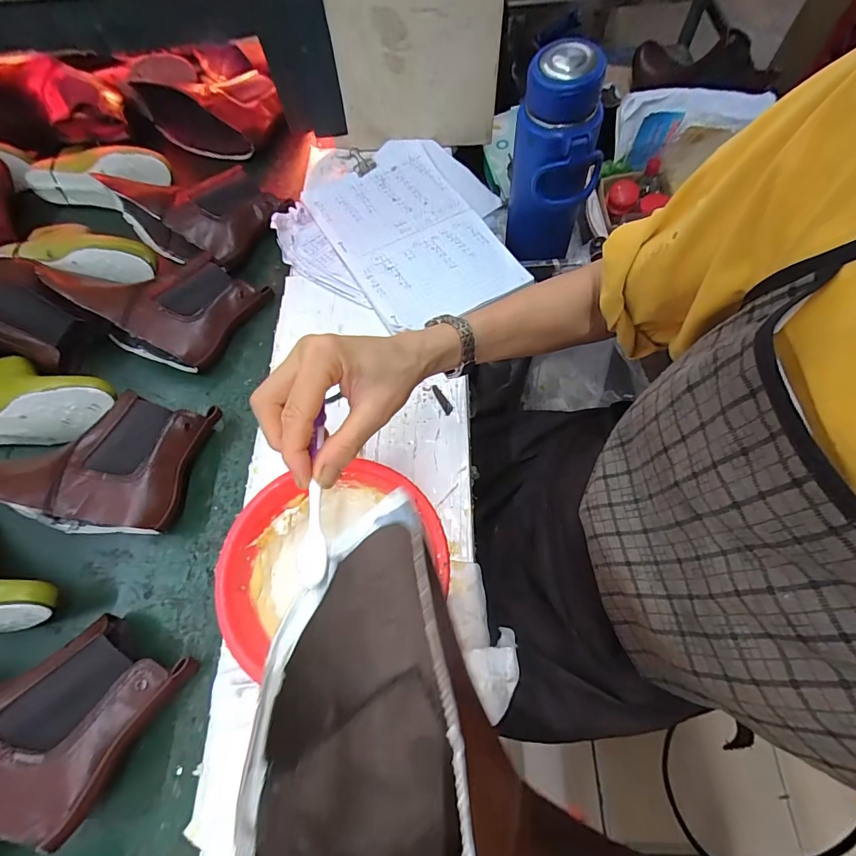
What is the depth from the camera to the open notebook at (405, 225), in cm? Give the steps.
Edge pixels: (385, 144), (490, 302)
Actual span across the line of sight ~ 27.0 cm
Span in the image = sqrt((490 - 385)**2 + (302 - 144)**2) = 190 px
Focal length ~ 420 px
Depth = focal length * actual span / span in the image = 420 * 27.0 / 190 = 59.7 cm
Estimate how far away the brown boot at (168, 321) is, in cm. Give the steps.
Edge pixels: (38, 265), (220, 356)
Actual span across the line of sight ~ 27.3 cm
Span in the image = sqrt((220 - 38)**2 + (356 - 265)**2) = 203 px
Depth = focal length * actual span / span in the image = 420 * 27.3 / 203 = 56.5 cm
